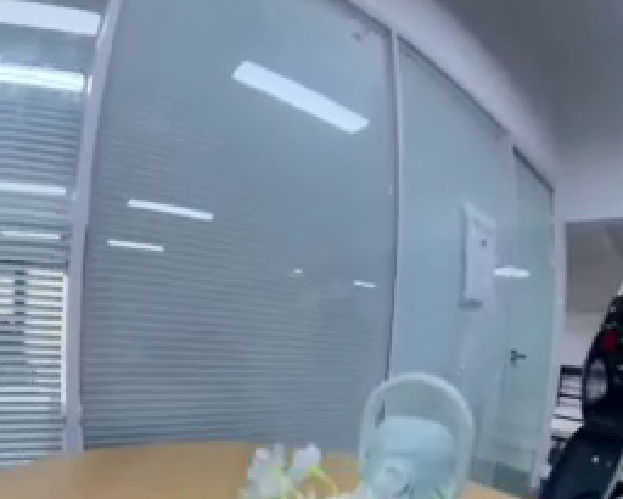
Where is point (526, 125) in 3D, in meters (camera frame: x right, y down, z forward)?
(1.483, -0.929, 2.589)

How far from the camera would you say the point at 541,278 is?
2.47 m

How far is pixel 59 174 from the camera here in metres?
0.76

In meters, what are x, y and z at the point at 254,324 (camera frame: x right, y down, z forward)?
(-0.156, 0.205, 1.009)

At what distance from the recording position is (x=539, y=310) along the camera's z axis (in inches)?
94.57

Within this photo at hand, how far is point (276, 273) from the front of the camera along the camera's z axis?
108.6 centimetres

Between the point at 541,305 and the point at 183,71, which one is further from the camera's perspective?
the point at 541,305

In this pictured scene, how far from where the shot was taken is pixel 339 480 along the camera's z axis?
0.56 m

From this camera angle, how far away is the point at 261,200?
1096 mm

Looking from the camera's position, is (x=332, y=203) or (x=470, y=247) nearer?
(x=332, y=203)

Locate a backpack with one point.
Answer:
[621,361]

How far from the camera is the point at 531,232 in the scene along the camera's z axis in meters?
2.41

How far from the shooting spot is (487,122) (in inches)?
85.17

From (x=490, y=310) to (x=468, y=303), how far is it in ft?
0.80

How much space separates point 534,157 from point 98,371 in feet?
9.58

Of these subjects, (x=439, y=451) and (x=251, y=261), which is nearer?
(x=439, y=451)

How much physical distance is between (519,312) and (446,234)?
0.91m

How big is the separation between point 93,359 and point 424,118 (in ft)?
5.33
